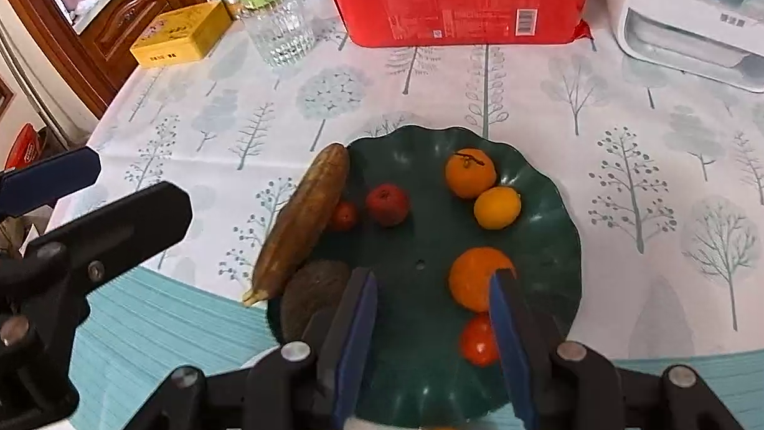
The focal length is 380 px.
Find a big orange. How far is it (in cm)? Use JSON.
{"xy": [469, 272], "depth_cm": 24.9}
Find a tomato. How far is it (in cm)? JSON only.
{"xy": [480, 351], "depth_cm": 23.0}
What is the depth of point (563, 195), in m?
0.31
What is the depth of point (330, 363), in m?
0.07
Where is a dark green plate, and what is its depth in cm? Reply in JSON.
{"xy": [418, 376], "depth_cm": 24.3}
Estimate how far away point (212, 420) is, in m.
0.06
